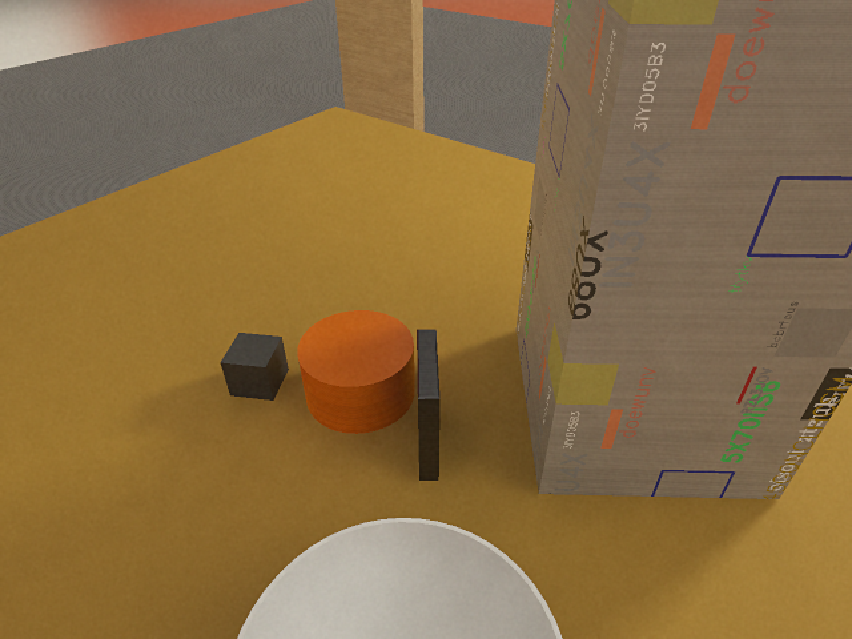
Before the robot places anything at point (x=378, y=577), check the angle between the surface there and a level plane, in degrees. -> around 47 deg
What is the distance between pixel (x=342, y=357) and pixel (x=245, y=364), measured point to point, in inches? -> around 2.0 in
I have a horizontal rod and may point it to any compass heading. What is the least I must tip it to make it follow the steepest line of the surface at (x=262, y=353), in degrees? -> around 1 deg
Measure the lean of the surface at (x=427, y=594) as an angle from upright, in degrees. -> around 51 deg
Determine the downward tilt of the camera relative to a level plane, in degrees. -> around 39 deg
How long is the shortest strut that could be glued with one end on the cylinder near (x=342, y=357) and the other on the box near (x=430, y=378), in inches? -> around 0.2 in
